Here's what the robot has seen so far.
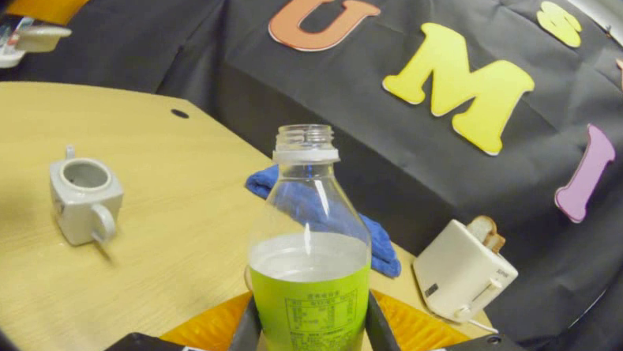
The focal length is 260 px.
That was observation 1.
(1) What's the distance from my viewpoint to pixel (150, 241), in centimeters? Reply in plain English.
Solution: 20.1 cm.
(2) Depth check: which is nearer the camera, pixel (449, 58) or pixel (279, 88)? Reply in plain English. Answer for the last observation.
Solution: pixel (449, 58)
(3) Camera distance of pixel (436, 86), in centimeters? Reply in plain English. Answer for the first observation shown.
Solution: That's 55.0 cm.
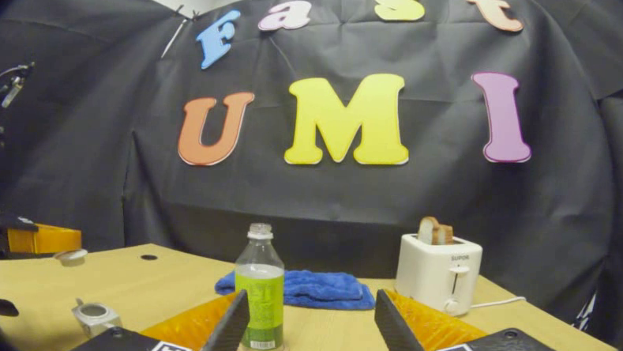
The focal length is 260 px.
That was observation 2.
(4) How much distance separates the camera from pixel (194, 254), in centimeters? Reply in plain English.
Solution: About 81.8 cm from the camera.
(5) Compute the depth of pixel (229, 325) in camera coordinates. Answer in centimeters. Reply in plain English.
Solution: It's 10.0 cm away.
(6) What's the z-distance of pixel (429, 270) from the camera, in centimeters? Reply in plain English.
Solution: Looks like 35.8 cm.
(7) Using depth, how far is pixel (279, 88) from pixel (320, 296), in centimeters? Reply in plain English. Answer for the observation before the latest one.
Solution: Roughly 71.2 cm in a straight line.
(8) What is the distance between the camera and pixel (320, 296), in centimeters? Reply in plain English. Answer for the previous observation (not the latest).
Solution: 8.6 cm or so.
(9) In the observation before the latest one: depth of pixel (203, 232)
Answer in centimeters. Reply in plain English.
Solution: I'd say 26.4 cm.
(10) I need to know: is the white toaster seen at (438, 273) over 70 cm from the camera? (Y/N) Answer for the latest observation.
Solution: N.
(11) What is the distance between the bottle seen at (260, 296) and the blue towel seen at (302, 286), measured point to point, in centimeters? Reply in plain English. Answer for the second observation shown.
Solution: Straight line: 26.2 cm.
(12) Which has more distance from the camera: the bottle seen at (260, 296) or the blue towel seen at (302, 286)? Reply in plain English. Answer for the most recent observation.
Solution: I'd go with the blue towel.
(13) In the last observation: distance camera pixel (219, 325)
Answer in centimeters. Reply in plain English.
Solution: Somewhere near 9.4 cm.
